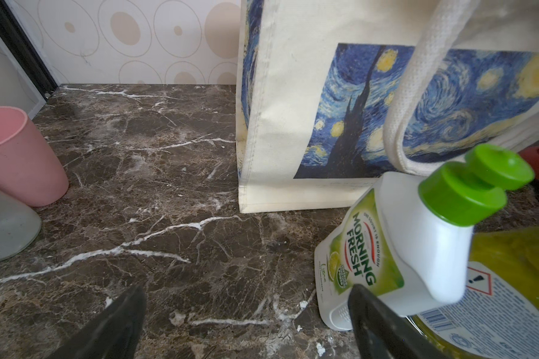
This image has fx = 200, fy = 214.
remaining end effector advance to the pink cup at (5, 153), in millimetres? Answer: 138 millimetres.
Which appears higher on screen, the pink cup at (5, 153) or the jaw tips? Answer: The pink cup at (5, 153).
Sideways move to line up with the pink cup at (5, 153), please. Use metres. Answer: Left: 0.25 metres.
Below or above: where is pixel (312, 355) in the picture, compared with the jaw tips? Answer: Below.
